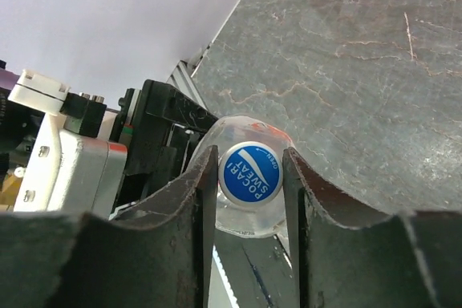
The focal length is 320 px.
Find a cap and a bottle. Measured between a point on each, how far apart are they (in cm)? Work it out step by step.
Cap: pixel (250, 165), depth: about 13.9 cm
Bottle: pixel (250, 199), depth: about 13.7 cm
Offset across the image: about 1.4 cm
Depth offset = 13.9 - 13.7 = 0.2 cm
Distance = sqrt(offset across the image^2 + depth offset^2) = sqrt(1.4^2 + 0.2^2) = 1.4 cm
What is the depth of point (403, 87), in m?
0.37
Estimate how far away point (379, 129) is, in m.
0.38
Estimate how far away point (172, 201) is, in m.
0.09
